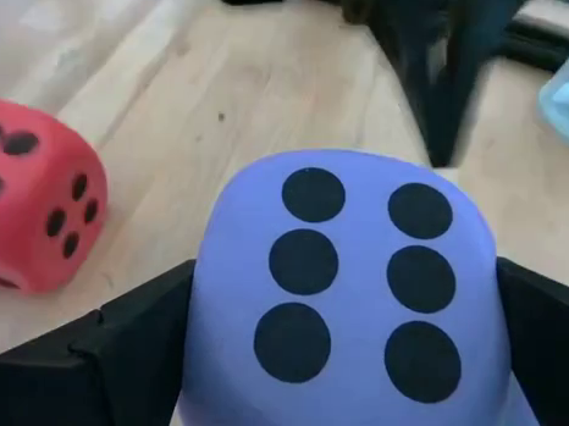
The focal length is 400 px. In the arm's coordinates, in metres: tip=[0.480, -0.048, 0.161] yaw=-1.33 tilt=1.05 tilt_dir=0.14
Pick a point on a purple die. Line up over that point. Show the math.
Purple die: at (348, 335)
Spot straight below the gripper: (342, 276)
Error right in the image ≈ -0.004 m
Error up in the image ≈ -0.024 m
Image right, in the arm's axes = (cos(yaw), sin(yaw)) = (cos(-1.33), sin(-1.33)) = (0.238, -0.971)
Image up, in the arm's axes = (-sin(yaw), cos(yaw)) = (0.971, 0.238)
Move = error right × image right + error up × image up = -0.004 × (0.238, -0.971) + (-0.024) × (0.971, 0.238) = (-0.024, -0.002) m
Target = tip + move = (0.480, -0.048) + (-0.024, -0.002) = (0.456, -0.050) m
Length of the move = √((-0.024)² + (-0.002)²) = 0.024 m
Already lined up (within 0.02 m)? 0.024 ≥ 0.02, so no
